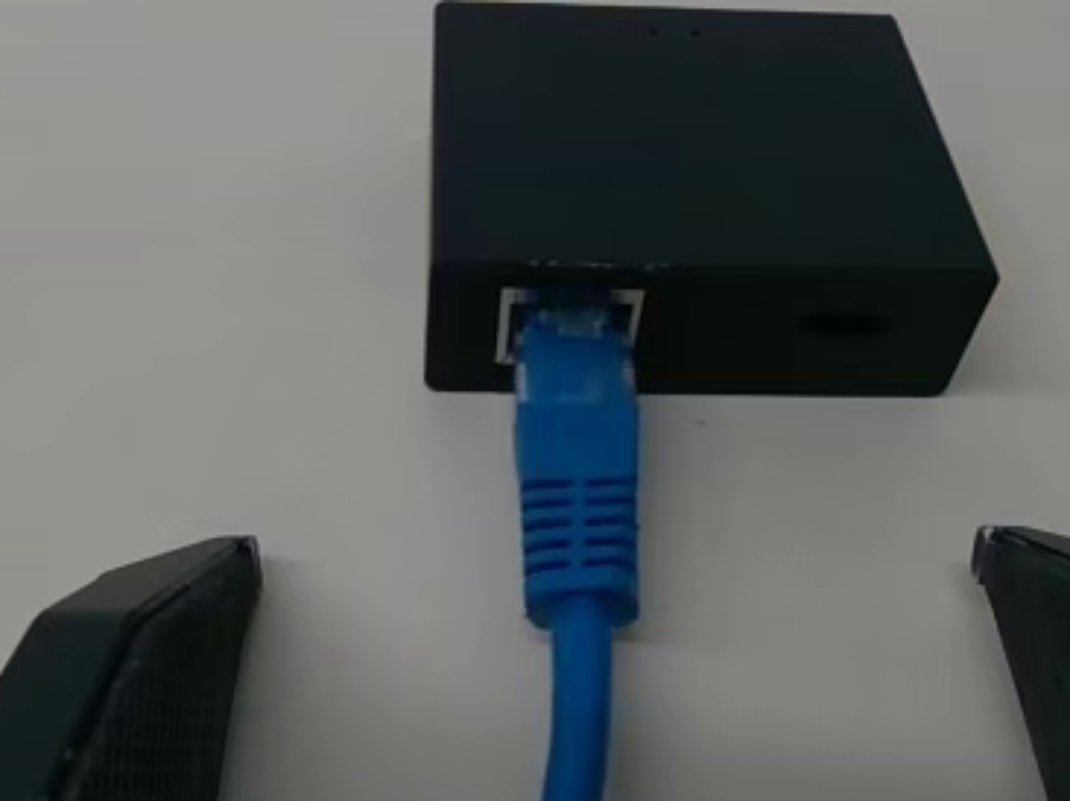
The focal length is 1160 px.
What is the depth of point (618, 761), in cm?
9.4
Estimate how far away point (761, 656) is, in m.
0.10
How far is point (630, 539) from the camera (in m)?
0.09
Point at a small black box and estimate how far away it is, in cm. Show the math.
Pixel: (735, 173)
Edge pixels: (435, 196), (967, 202)
Apparent span = sqrt((967 - 435)^2 + (202 - 196)^2) = 532 px
Actual span: about 5.1 cm
Distance = focal length * actual span / apparent span = 1160 * 5.1 / 532 = 11.1 cm
